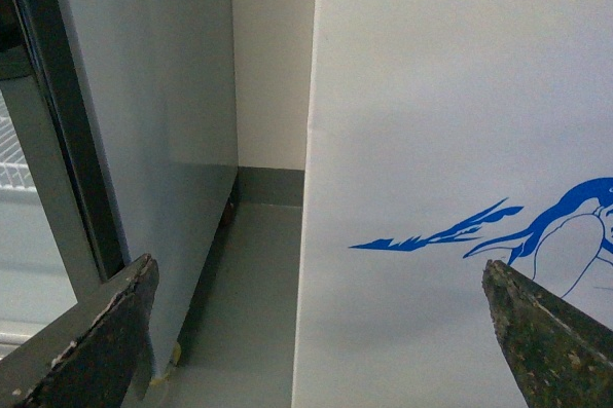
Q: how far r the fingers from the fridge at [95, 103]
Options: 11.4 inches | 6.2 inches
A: 11.4 inches
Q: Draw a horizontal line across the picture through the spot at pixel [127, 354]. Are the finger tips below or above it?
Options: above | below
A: above
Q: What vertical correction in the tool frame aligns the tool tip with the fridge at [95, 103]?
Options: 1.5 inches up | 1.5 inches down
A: 1.5 inches down
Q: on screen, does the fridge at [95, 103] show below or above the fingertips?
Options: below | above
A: above
